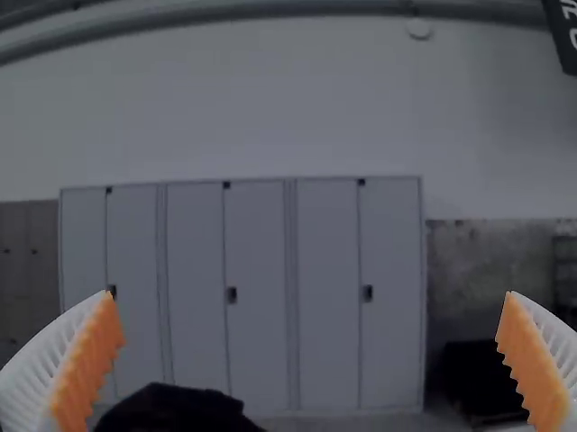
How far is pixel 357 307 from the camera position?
3641mm

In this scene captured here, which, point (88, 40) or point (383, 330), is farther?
point (88, 40)

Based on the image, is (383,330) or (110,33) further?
(110,33)

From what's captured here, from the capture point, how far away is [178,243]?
3724 mm

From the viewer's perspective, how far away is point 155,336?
12.201 feet

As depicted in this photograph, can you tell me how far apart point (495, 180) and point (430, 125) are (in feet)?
2.49

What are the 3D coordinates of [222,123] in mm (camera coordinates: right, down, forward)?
(-793, -869, 4137)

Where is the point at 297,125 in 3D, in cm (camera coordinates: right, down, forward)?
(-14.9, -84.0, 413.9)

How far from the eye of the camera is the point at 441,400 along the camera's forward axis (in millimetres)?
3919

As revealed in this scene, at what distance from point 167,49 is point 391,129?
218.7 cm

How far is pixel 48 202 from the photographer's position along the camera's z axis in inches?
148.81

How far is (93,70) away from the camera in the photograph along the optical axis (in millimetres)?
4167

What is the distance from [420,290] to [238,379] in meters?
1.56

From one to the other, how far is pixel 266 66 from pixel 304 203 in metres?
1.38

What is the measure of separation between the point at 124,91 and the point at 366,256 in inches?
104.20

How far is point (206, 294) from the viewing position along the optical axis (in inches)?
145.96

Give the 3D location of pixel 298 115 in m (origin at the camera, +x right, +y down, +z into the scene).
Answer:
(-0.134, -0.928, 4.143)

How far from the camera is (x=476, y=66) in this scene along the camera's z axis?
4178 millimetres

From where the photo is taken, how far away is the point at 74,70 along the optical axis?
416.9cm

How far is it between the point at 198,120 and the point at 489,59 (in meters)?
2.73
